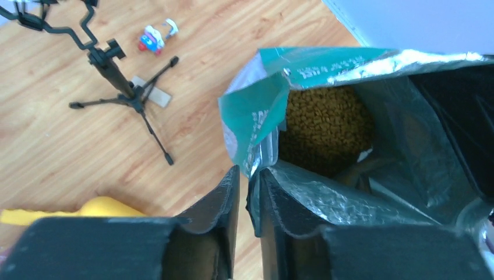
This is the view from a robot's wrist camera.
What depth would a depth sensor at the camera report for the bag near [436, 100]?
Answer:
approximately 13.7 cm
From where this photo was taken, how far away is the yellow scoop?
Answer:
approximately 37.2 cm
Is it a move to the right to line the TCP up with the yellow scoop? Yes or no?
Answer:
no
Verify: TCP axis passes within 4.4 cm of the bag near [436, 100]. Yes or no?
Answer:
no
